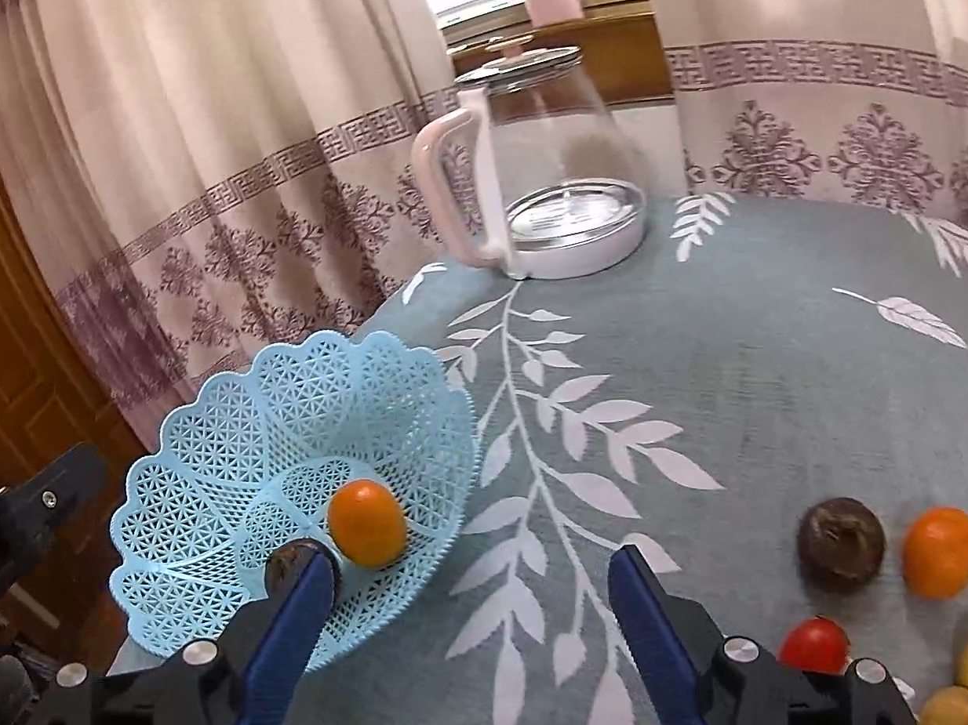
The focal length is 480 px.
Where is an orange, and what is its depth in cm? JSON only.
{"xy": [368, 523], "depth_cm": 21.4}
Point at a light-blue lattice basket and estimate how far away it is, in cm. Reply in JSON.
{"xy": [224, 451], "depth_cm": 29.1}
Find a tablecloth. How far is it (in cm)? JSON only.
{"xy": [751, 383], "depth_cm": 24.1}
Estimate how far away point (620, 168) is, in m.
0.38
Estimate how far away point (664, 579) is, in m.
0.19
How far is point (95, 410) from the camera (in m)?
1.34
